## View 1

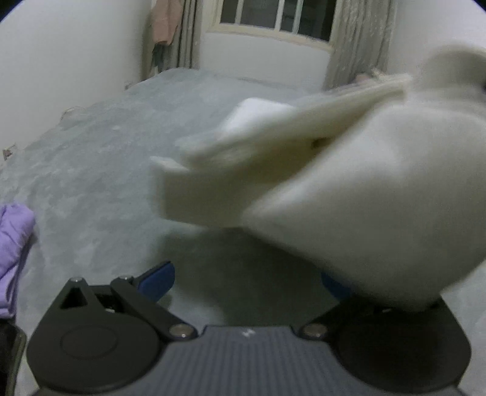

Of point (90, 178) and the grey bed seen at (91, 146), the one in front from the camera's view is point (90, 178).
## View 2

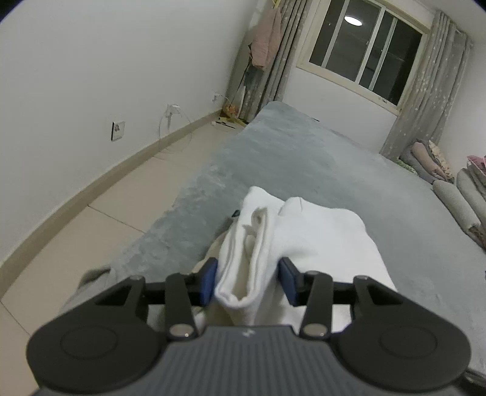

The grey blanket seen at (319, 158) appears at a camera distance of 81.9 centimetres.
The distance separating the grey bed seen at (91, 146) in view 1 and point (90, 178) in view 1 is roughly 11.7 centimetres.
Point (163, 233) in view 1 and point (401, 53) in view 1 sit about 296.1 centimetres from each other.
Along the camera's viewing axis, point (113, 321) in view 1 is 5.8 centimetres out.
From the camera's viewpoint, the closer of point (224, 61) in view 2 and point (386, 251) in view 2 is point (386, 251) in view 2.
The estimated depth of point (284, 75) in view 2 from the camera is 222.0 centimetres.
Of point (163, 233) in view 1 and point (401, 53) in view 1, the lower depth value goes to point (163, 233) in view 1.
